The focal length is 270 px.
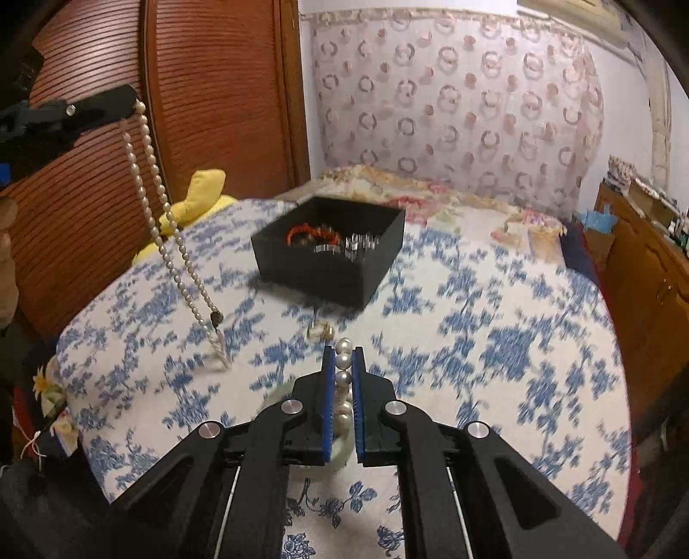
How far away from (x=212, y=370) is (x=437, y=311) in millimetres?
215

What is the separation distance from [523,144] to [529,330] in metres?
1.929

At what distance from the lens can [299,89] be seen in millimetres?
1709

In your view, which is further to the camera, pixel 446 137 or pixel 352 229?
pixel 446 137

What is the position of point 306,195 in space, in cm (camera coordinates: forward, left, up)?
(114.9, 16.7, 43.4)

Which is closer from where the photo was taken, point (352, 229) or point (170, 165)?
point (352, 229)

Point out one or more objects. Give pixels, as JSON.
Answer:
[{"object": "pale green bangle", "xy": [339, 450]}, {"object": "black jewelry box", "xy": [327, 251]}, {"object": "red bead bracelet", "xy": [309, 229]}, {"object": "thicker pearl strand", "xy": [344, 372]}]

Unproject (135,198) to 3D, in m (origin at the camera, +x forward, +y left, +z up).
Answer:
(0.661, 0.717, 0.319)

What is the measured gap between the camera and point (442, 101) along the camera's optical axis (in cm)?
147.1

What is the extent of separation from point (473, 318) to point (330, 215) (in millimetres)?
223

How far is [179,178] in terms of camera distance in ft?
2.528

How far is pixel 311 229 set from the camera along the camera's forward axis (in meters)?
0.341

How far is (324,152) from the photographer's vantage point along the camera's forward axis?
2.176 m

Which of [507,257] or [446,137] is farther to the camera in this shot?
[446,137]

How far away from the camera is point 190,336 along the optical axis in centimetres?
23.4

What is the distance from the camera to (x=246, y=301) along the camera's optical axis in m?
0.271

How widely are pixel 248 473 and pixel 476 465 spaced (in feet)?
0.193

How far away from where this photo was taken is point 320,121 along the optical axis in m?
1.985
